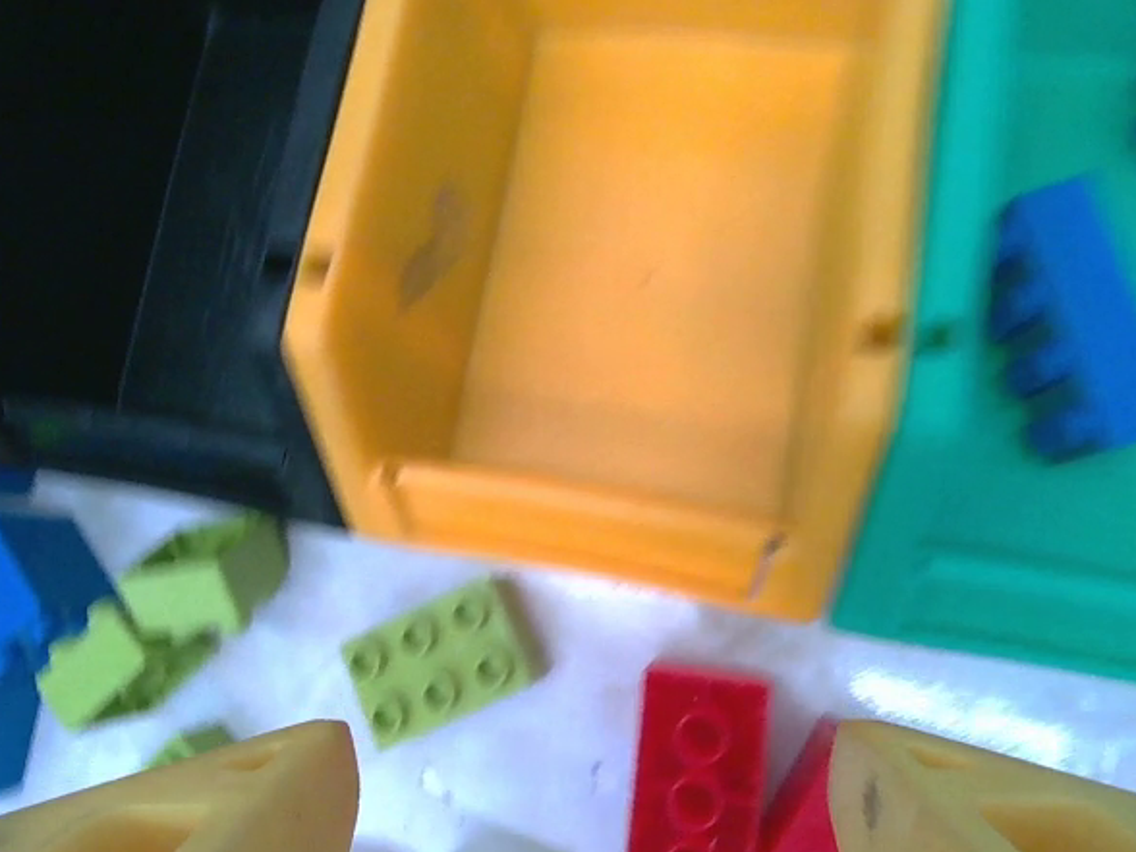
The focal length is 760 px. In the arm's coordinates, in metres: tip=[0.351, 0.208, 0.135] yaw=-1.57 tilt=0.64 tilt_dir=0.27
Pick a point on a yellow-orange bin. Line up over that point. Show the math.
Yellow-orange bin: at (596, 337)
Where the gripper would land: (669, 677)
Error right in the image ≈ -0.022 m
Error up in the image ≈ 0.098 m
Image right, in the arm's axes = (cos(yaw), sin(yaw)) = (cos(-1.57), sin(-1.57)) = (0.001, -1.000)
Image up, in the arm's axes = (-sin(yaw), cos(yaw)) = (1.000, 0.001)
Move = error right · image right + error up · image up = -0.022 · (0.001, -1.000) + 0.098 · (1.000, 0.001) = (0.098, 0.022) m
Goal = tip + move = (0.351, 0.208) + (0.098, 0.022) = (0.449, 0.230) m
Length of the move = √(0.098² + 0.022²) = 0.100 m
Lined up already (within 0.02 m)? 0.100 ≥ 0.02, so no
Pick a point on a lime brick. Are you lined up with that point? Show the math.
Lime brick: at (458, 655)
Where the gripper would land: (669, 677)
Error right in the image ≈ -0.057 m
Error up in the image ≈ 0.004 m
Image right, in the arm's axes = (cos(yaw), sin(yaw)) = (cos(-1.57), sin(-1.57)) = (0.001, -1.000)
Image up, in the arm's axes = (-sin(yaw), cos(yaw)) = (1.000, 0.001)
Move = error right · image right + error up · image up = -0.057 · (0.001, -1.000) + 0.004 · (1.000, 0.001) = (0.004, 0.057) m
Goal = tip + move = (0.351, 0.208) + (0.004, 0.057) = (0.355, 0.265) m
Length of the move = √(0.004² + 0.057²) = 0.057 m
Lined up (within 0.02 m)? 0.057 ≥ 0.02, so no
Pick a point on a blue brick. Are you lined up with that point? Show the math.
Blue brick: at (1088, 375)
Where the gripper would land: (669, 677)
Error right in the image ≈ 0.098 m
Error up in the image ≈ 0.069 m
Image right, in the arm's axes = (cos(yaw), sin(yaw)) = (cos(-1.57), sin(-1.57)) = (0.001, -1.000)
Image up, in the arm's axes = (-sin(yaw), cos(yaw)) = (1.000, 0.001)
Move = error right · image right + error up · image up = 0.098 · (0.001, -1.000) + 0.069 · (1.000, 0.001) = (0.069, -0.098) m
Goal = tip + move = (0.351, 0.208) + (0.069, -0.098) = (0.420, 0.110) m
Length of the move = √(0.069² + (-0.098)²) = 0.120 m
Lined up (within 0.02 m)? 0.120 ≥ 0.02, so no
